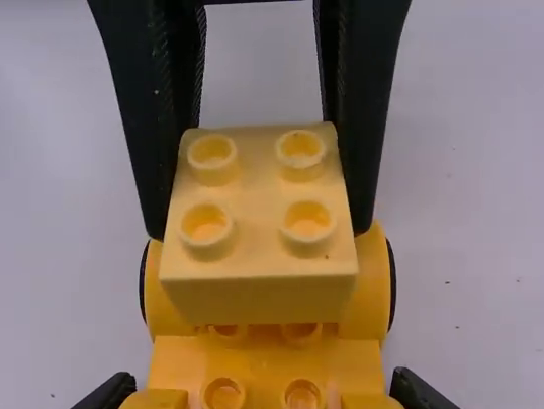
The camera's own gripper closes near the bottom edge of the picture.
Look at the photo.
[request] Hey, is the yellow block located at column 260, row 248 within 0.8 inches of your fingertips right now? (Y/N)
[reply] N
